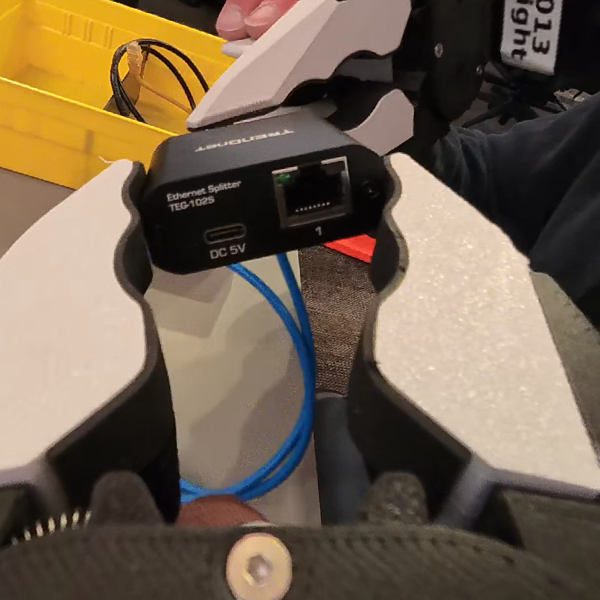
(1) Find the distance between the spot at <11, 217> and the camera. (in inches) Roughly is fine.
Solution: Looks like 17 inches.
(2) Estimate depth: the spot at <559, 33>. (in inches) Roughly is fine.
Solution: Estimated at 8 inches.
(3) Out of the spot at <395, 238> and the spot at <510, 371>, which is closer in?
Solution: Closer: the spot at <510, 371>
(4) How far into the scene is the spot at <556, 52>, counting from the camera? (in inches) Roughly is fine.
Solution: I'd estimate 8 inches.
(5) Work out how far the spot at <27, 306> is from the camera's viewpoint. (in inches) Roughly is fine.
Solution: About 3 inches.
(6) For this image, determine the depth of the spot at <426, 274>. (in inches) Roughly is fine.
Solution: 4 inches, roughly.
